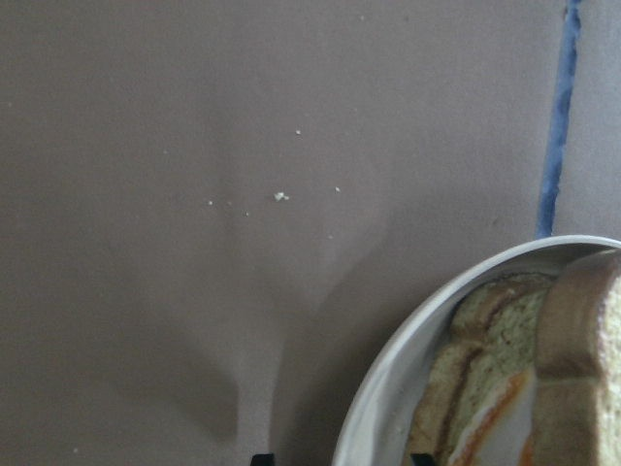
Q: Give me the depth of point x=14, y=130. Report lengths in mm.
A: 135
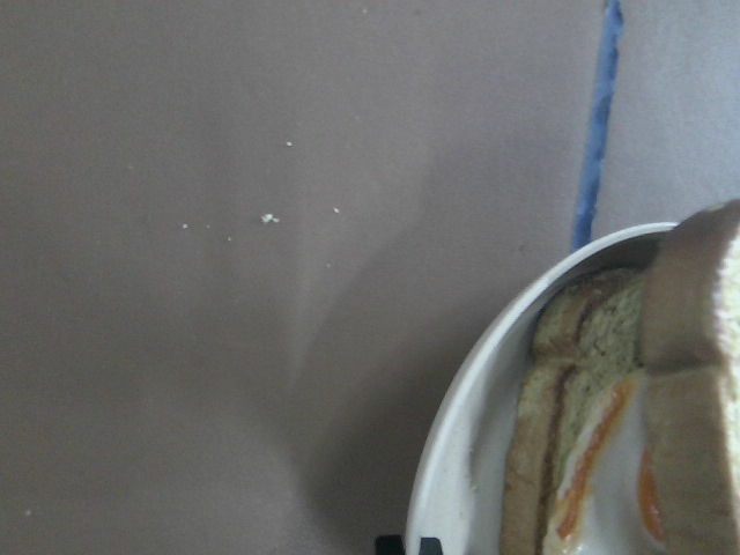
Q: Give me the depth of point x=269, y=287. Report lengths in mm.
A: 171
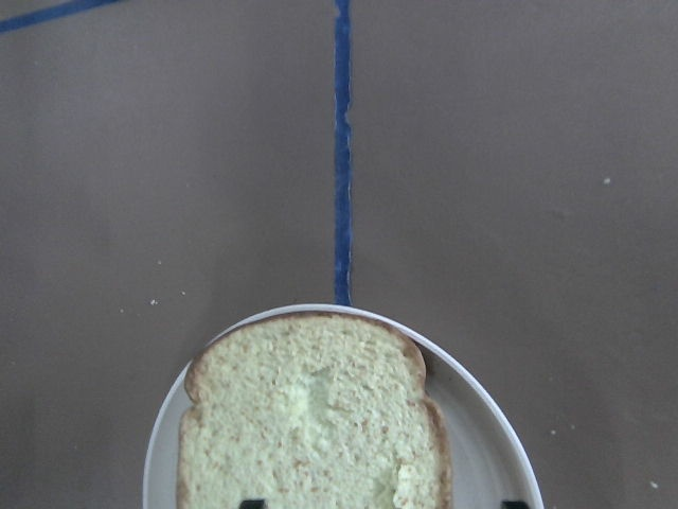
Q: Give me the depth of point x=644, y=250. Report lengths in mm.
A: 218
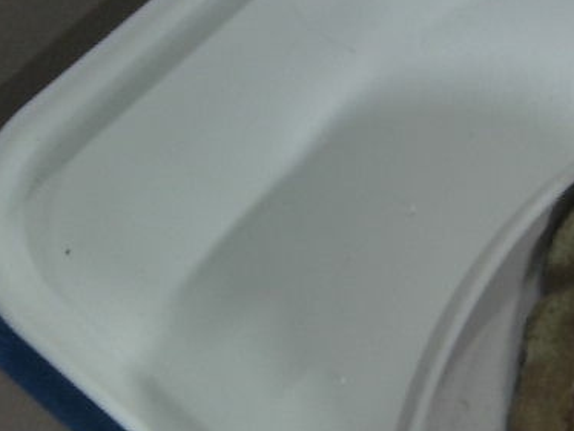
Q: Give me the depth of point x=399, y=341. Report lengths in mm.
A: 205
